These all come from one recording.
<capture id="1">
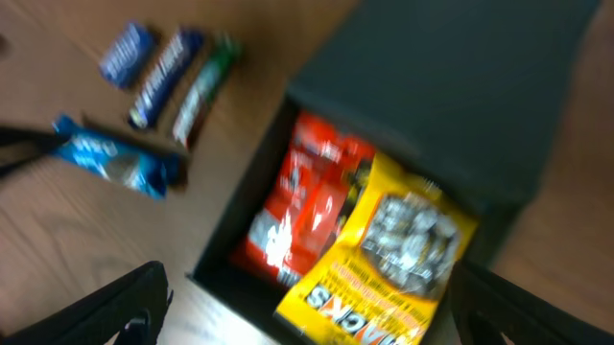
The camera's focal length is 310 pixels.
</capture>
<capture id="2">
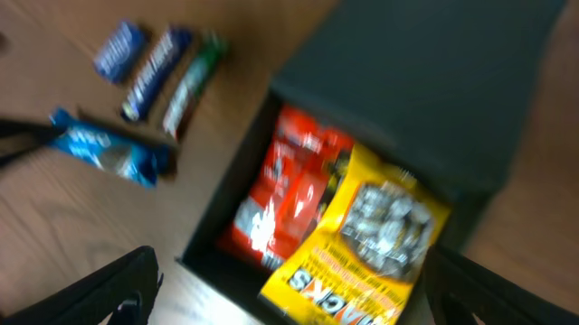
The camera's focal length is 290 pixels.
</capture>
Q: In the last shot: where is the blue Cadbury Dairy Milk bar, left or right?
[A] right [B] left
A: [B] left
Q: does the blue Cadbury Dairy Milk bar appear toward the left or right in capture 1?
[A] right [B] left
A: [B] left
